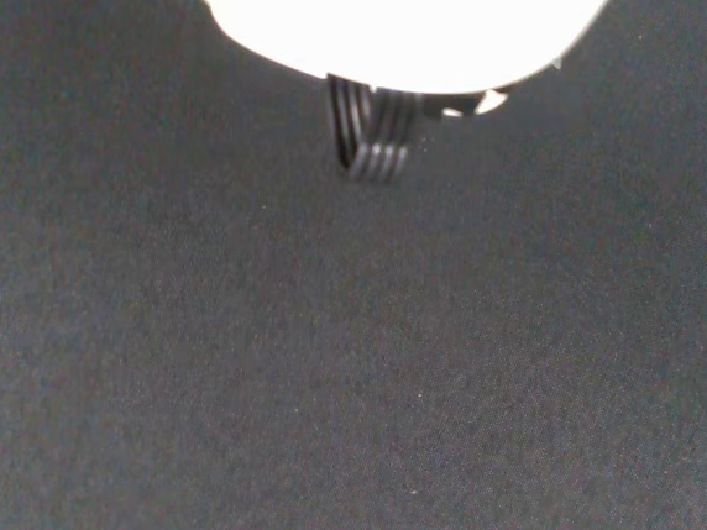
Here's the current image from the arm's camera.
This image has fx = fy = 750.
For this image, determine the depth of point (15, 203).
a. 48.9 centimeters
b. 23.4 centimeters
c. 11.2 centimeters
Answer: b. 23.4 centimeters
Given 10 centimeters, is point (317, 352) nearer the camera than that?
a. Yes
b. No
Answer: b. No
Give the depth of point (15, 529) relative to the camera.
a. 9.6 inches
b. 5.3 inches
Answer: a. 9.6 inches
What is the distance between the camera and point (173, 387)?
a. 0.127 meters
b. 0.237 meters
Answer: b. 0.237 meters
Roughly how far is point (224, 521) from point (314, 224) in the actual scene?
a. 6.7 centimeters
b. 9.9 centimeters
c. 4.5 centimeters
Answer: b. 9.9 centimeters
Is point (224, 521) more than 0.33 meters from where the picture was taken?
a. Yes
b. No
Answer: b. No
